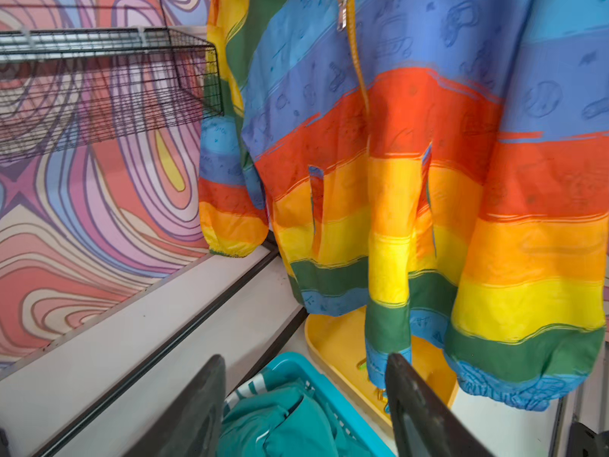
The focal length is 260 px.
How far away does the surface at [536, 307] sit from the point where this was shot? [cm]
about 19 cm
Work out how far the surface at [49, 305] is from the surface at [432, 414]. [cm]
about 68 cm
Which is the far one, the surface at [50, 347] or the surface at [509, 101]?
the surface at [50, 347]
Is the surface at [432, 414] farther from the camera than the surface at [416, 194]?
no
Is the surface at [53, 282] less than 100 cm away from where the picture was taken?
yes
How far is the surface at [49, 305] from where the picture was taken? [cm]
about 49 cm
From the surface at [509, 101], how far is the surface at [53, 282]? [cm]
about 70 cm
